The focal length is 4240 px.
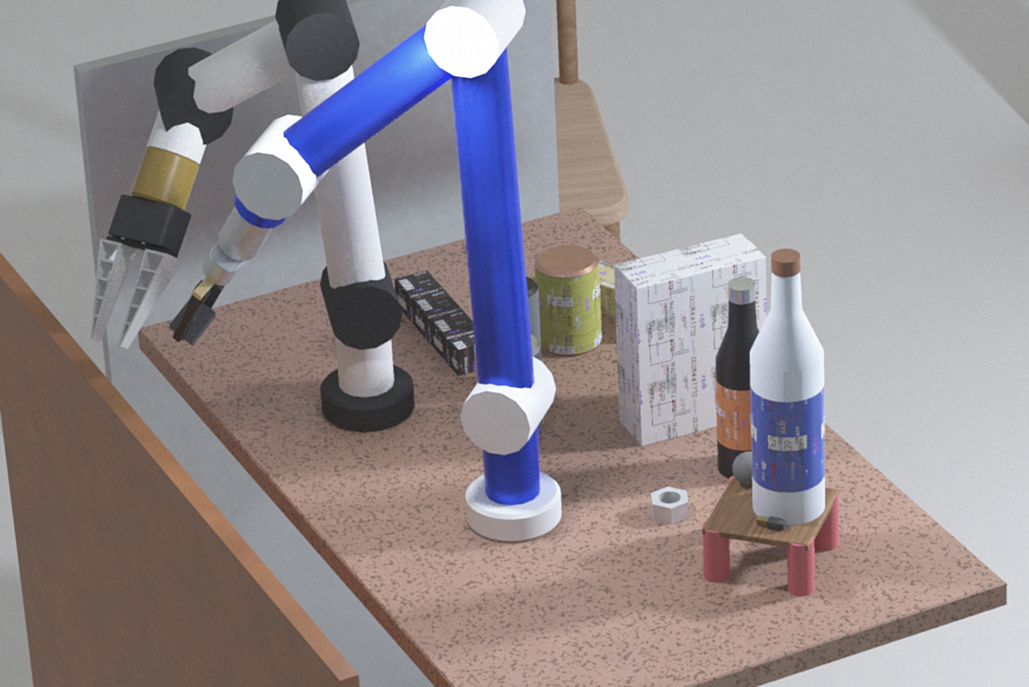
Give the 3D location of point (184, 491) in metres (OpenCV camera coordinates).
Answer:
(-0.342, 0.154, 4.390)

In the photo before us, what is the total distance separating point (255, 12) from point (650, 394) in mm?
2918

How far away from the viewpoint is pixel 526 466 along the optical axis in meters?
4.529

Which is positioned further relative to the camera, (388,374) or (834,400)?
(834,400)

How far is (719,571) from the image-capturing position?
4.456 meters

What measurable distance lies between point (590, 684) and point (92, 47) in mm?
3274

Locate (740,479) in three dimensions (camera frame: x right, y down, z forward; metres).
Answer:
(0.240, 0.144, 4.493)

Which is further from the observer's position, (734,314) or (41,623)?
(41,623)

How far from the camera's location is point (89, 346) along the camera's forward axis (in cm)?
646.2

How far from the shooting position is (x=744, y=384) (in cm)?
457.3

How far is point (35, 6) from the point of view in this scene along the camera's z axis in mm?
7522

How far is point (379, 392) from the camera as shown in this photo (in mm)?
4759

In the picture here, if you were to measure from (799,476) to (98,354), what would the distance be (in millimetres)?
2237

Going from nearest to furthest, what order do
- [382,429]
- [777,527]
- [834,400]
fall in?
[777,527], [382,429], [834,400]

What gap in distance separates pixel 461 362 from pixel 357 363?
16.0cm

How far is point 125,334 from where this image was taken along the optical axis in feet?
15.360

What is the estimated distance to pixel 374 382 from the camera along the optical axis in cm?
475.1
